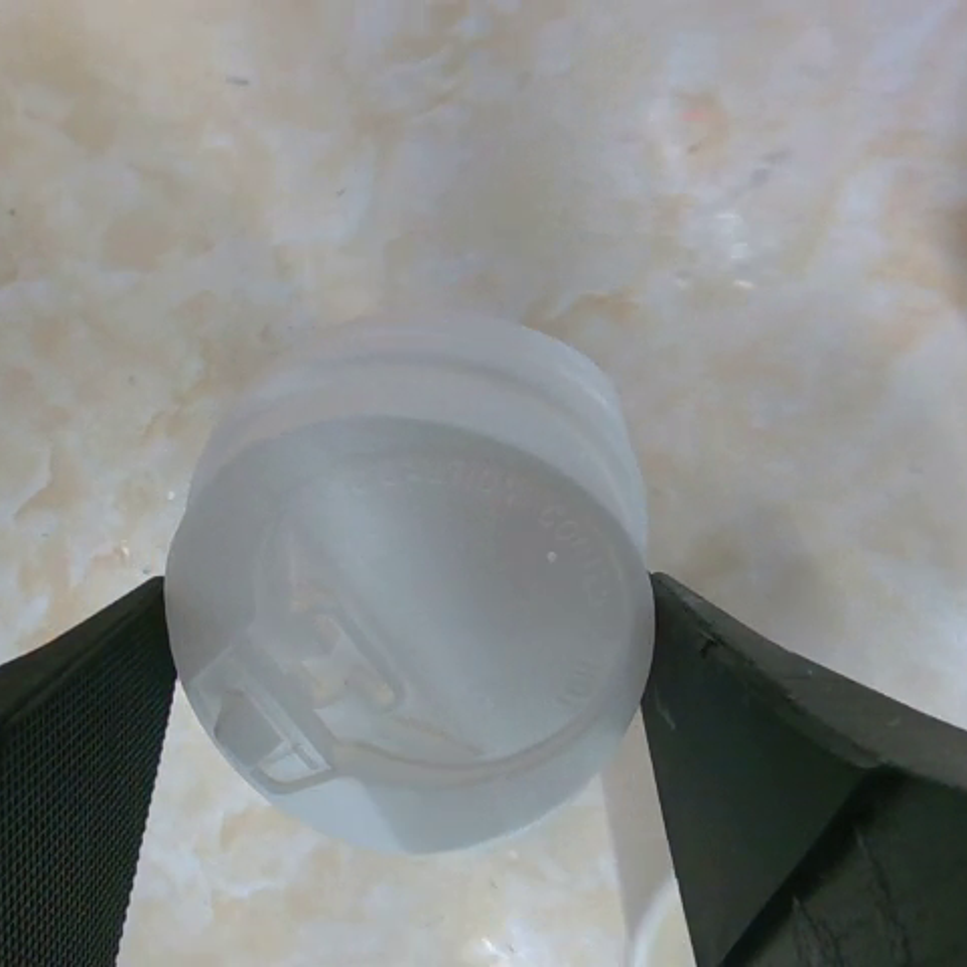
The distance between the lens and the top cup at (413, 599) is five inches.
